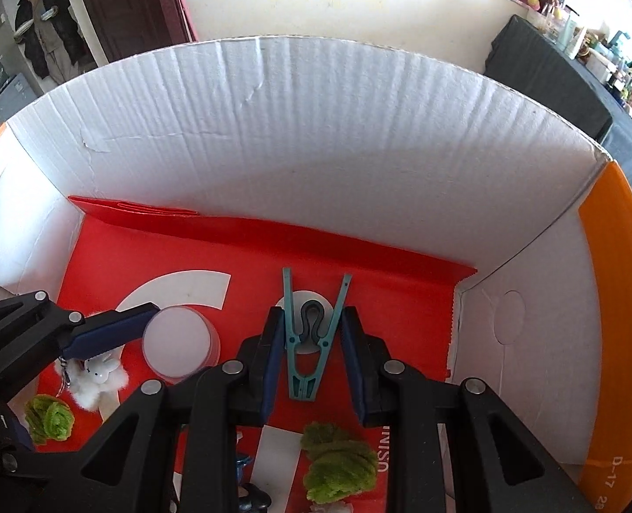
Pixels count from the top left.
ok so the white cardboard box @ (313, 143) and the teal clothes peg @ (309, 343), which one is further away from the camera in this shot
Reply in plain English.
Given the white cardboard box @ (313, 143) and the teal clothes peg @ (309, 343), the farther one from the lens is the teal clothes peg.
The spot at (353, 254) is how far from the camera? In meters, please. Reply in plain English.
Along the camera's viewing axis, the spot at (353, 254) is 0.125 meters out.
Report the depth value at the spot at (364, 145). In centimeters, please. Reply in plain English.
From the lens, the spot at (364, 145) is about 7.3 centimeters away.
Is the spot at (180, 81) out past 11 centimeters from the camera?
No.
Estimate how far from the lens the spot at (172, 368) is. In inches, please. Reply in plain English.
In this image, the depth of the spot at (172, 368) is roughly 4.1 inches.
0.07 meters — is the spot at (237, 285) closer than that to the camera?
No.
